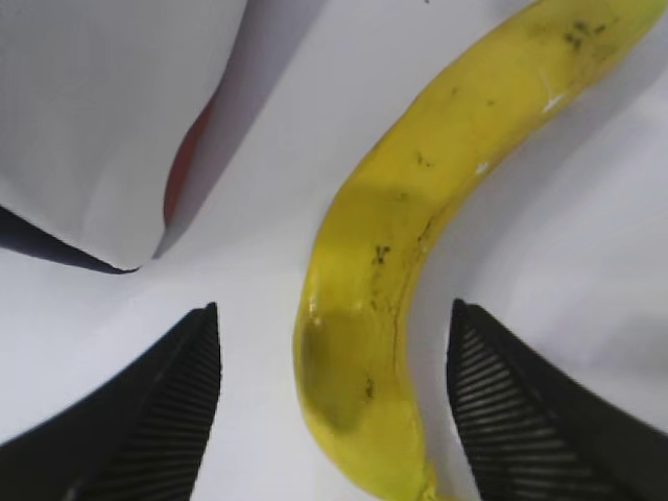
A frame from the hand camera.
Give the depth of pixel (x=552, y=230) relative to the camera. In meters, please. 0.18 meters
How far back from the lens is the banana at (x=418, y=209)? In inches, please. 6 inches
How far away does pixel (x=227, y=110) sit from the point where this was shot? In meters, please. 0.20 meters
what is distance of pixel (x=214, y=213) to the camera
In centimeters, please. 19 centimeters
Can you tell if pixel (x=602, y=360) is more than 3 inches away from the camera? yes
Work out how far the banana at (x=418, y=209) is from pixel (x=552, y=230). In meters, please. 0.06 meters
